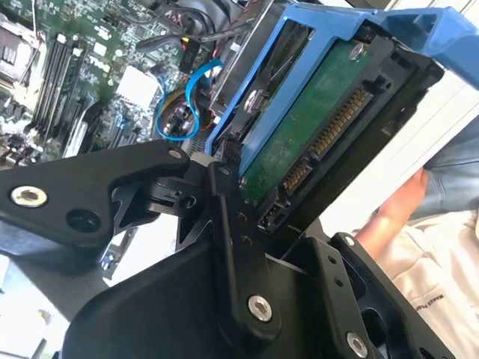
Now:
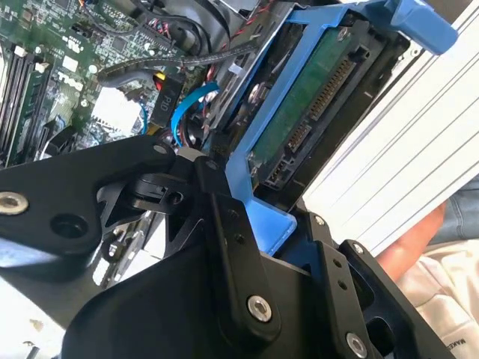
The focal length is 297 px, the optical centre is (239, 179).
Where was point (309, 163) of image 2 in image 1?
moved
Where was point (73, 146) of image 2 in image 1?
[101, 119]
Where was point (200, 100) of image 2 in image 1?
[207, 75]
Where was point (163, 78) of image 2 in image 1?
[187, 40]
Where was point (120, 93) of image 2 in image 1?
[141, 73]
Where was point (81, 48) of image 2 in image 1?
[109, 35]
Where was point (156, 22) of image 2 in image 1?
[171, 13]
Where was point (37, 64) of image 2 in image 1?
[74, 49]
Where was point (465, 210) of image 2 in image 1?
[447, 186]
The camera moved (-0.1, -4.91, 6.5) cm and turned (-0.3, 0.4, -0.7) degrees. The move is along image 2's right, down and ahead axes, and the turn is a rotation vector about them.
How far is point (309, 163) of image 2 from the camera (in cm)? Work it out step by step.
Same point in image 1: it moved, so can't triangulate
Depth ≈ 12.3 cm
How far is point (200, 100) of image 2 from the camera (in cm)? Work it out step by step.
Same point in image 1: (207, 75)
Lens distortion: small
With the camera's turn undone = (207, 75) rotated by (0.3, -0.4, 0.7) degrees = (206, 73)
Disparity in y = 73 − 100 = -27 px
Pixels from centre = 73 − 179 = -106 px
Depth = (focal length × move down − pixels from centre × move ahead) ÷ disparity = (297 × (-4.91) − (-106) × 6.5) ÷ (-27) = (-1458.27 − (-689)) ÷ (-27) = -769.27 ÷ (-27) = 28.5 cm
